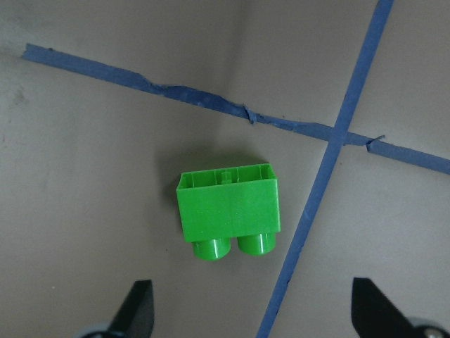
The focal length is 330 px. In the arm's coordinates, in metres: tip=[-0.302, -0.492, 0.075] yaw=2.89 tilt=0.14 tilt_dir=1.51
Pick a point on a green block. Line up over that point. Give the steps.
Green block: pixel (226, 203)
Spot straight below the gripper: (242, 238)
Error right in the image ≈ -0.011 m
Error up in the image ≈ 0.025 m
Image right, in the arm's axes = (cos(yaw), sin(yaw)) = (cos(2.89), sin(2.89)) = (-0.969, 0.249)
Image up, in the arm's axes = (-sin(yaw), cos(yaw)) = (-0.249, -0.969)
Move = error right * image right + error up * image up = -0.011 * (-0.969, 0.249) + 0.025 * (-0.249, -0.969) = (0.004, -0.027) m
New position = tip + move = (-0.302, -0.492) + (0.004, -0.027) = (-0.298, -0.519) m
Length of the move = sqrt(0.004^2 + (-0.027)^2) = 0.027 m
Lined up before moving (within 0.02 m)? 0.027 >= 0.02, so no
